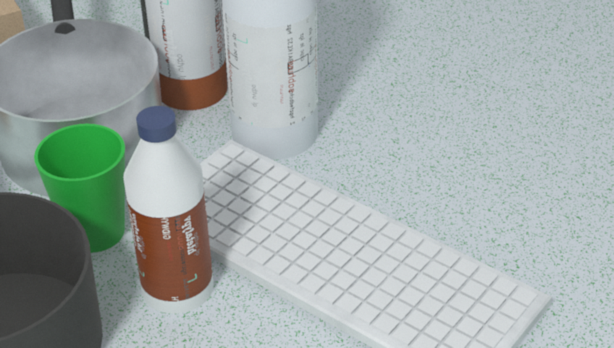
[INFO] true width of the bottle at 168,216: 6.1 centimetres
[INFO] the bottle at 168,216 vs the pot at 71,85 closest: The bottle
